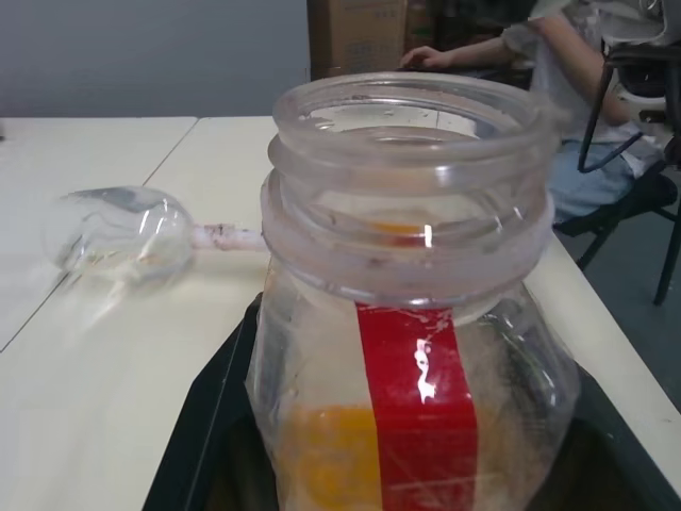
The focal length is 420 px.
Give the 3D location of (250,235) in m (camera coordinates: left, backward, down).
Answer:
(0.059, -0.269, -0.016)

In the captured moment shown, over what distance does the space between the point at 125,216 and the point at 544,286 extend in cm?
27.8

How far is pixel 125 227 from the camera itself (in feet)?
0.881

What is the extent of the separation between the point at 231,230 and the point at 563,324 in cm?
21.8

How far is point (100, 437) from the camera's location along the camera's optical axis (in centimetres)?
20.7

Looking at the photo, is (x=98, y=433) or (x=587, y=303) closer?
(x=98, y=433)

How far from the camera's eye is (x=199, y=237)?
27.7cm

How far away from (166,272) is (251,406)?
249mm

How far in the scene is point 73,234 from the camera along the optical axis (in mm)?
269

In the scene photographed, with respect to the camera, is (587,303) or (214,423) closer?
(214,423)

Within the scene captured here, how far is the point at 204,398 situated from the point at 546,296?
0.260m

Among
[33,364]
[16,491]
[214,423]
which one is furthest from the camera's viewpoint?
[33,364]

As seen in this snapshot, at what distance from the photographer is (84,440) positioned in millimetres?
206

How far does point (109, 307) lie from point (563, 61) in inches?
40.31

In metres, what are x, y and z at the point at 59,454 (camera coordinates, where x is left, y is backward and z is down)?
(0.138, -0.201, 0.094)

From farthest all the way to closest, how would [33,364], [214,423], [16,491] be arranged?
1. [33,364]
2. [16,491]
3. [214,423]

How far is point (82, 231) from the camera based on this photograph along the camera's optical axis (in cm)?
26.9

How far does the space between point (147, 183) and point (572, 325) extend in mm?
400

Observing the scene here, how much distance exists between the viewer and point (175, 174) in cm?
44.3

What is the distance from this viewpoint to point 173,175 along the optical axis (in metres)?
0.441

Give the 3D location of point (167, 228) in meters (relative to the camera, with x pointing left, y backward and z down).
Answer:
(0.116, -0.276, -0.022)

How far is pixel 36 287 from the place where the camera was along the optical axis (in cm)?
29.4

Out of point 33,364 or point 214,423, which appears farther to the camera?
point 33,364
